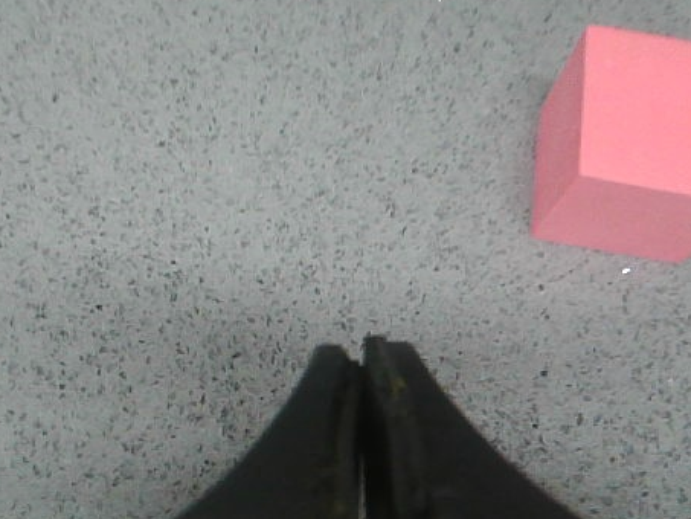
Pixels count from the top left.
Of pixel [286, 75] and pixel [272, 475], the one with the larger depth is pixel [286, 75].
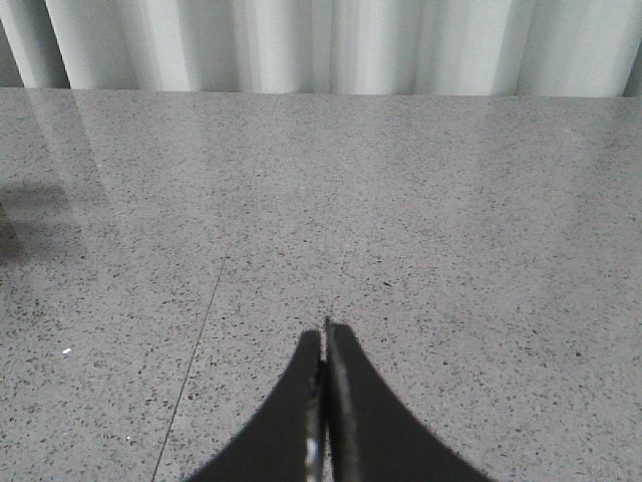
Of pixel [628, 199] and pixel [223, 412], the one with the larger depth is pixel [628, 199].
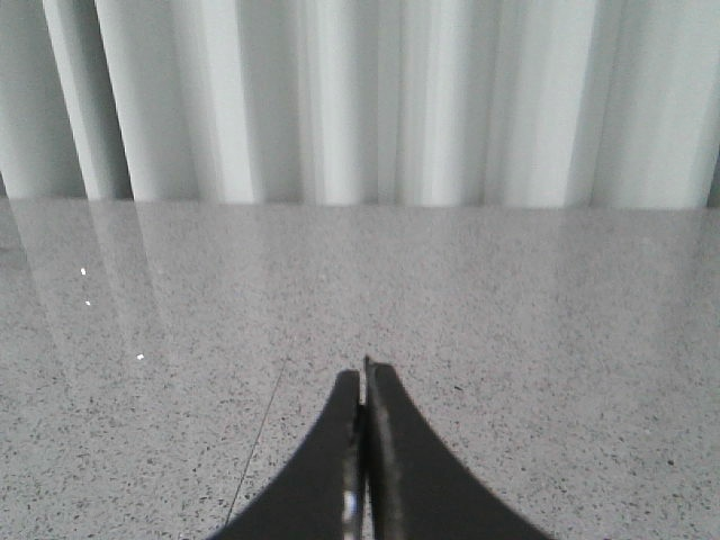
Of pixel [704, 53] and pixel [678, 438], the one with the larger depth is pixel [704, 53].
